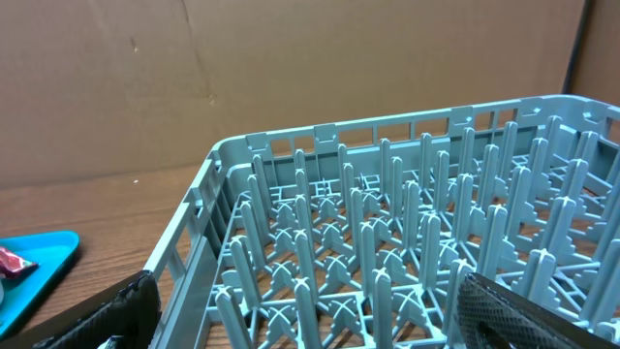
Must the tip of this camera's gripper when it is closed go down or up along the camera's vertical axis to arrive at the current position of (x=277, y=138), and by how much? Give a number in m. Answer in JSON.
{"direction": "up", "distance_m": 0.083}

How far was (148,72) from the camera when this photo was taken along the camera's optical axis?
1.793ft

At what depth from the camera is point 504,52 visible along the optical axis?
54.8 cm

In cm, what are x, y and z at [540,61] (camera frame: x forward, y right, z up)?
(55.6, 41.6, 20.0)

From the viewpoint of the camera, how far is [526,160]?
0.434 m

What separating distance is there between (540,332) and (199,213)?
306mm

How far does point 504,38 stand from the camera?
537mm

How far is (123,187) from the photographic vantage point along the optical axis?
584mm

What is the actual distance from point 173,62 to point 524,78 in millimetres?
629

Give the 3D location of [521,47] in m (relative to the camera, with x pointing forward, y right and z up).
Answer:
(0.545, 0.375, 0.221)

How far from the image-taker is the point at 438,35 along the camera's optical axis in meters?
0.534

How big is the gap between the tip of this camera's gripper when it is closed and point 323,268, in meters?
0.243

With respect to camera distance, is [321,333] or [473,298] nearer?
[473,298]

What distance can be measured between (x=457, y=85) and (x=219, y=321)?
54.5cm

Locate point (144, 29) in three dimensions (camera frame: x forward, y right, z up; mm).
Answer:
(516, -269, 238)

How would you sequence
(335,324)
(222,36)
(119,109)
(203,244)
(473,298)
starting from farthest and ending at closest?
(119,109), (222,36), (203,244), (335,324), (473,298)

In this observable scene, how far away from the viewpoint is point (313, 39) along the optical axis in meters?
0.532

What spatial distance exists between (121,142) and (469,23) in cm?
66.6

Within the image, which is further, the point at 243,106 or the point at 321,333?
the point at 243,106

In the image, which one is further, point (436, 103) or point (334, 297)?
point (436, 103)

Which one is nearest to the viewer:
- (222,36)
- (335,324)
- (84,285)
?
(335,324)

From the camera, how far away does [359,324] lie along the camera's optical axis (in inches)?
10.21

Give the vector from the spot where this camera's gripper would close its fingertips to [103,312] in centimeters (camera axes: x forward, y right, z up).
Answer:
(-2.4, -4.6, 0.3)

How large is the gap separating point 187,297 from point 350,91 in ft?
1.449

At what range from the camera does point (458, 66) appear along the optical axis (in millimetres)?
558

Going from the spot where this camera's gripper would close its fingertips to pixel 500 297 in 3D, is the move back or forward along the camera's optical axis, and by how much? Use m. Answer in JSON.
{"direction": "back", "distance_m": 0.019}

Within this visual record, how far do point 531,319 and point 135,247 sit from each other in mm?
451
